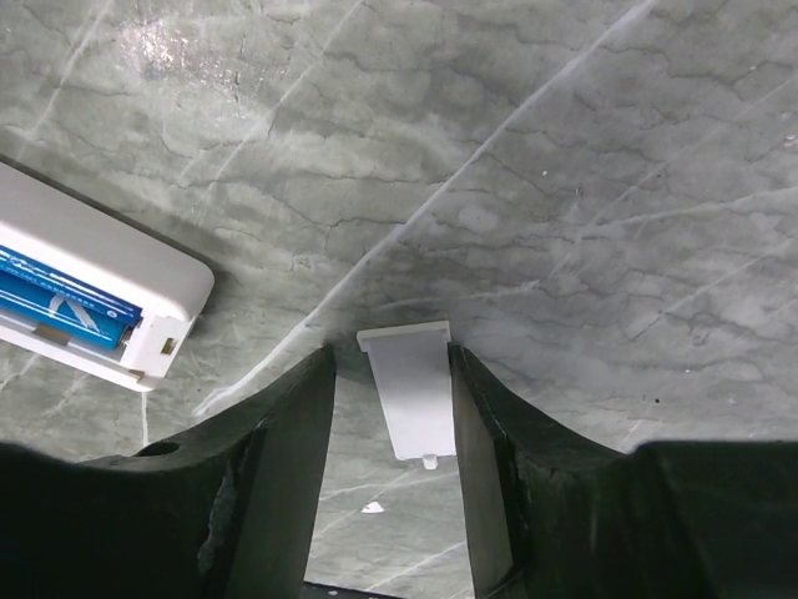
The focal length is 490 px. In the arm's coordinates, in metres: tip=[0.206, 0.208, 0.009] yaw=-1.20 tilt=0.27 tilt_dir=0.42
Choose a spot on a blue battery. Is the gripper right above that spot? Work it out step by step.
Blue battery: at (23, 298)
Spot straight below the gripper: (390, 357)
Gap right in the picture ≈ -0.085 m
Gap up in the picture ≈ 0.034 m
Picture right, in the arm's axes = (cos(yaw), sin(yaw)) = (cos(-1.20), sin(-1.20)) = (0.362, -0.932)
Picture up, in the arm's axes = (-sin(yaw), cos(yaw)) = (0.932, 0.362)
Move = gap right × picture right + gap up × picture up = -0.085 × (0.362, -0.932) + 0.034 × (0.932, 0.362) = (0.001, 0.092) m
New position = tip + move = (0.206, 0.208) + (0.001, 0.092) = (0.207, 0.300) m
Length of the move = √(0.001² + 0.092²) = 0.092 m
Lined up (within 0.02 m)? 0.092 ≥ 0.02, so no
